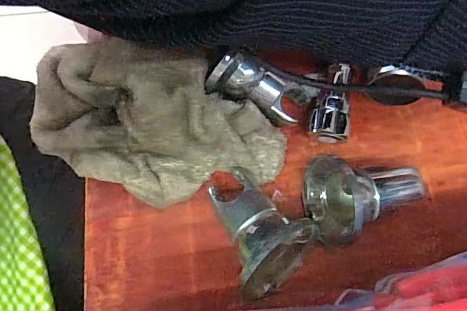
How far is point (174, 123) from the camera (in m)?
0.25
